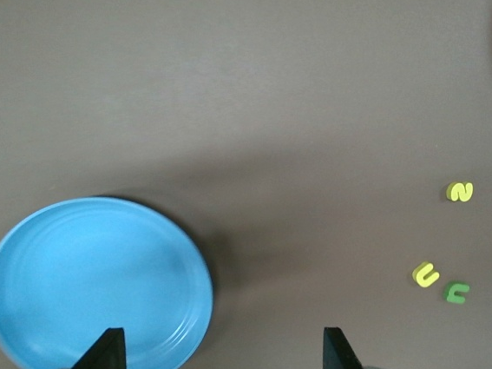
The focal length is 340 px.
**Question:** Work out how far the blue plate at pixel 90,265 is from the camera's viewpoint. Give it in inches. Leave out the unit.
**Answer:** 12.4

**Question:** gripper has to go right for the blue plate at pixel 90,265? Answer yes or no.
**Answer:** no

